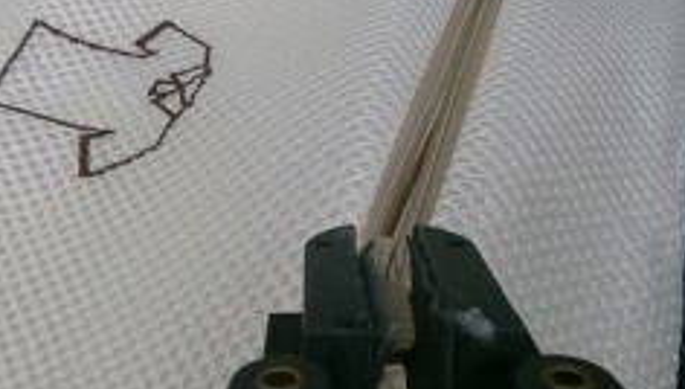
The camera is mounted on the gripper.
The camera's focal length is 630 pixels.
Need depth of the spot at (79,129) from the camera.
7.2 inches
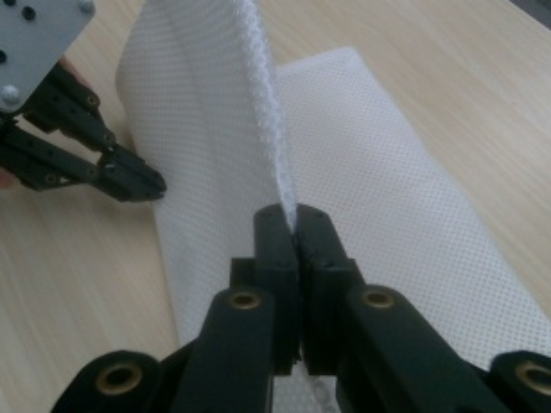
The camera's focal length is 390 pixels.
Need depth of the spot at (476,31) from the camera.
15.4 inches
